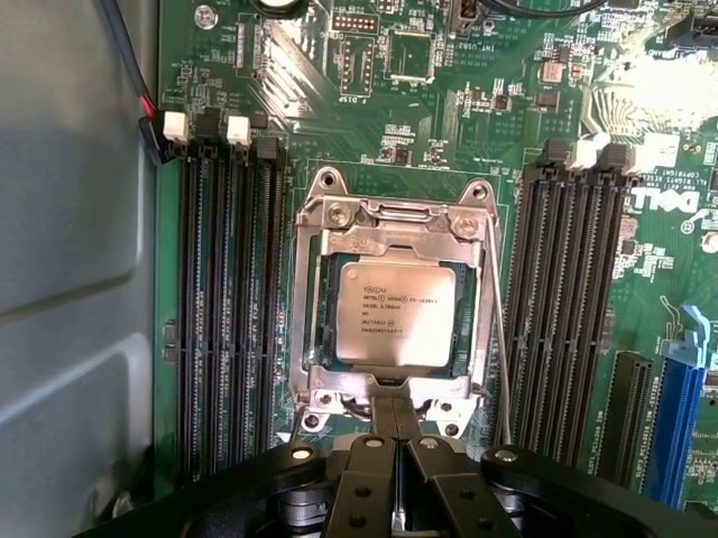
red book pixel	Can't see any red book.
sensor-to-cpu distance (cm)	16.1
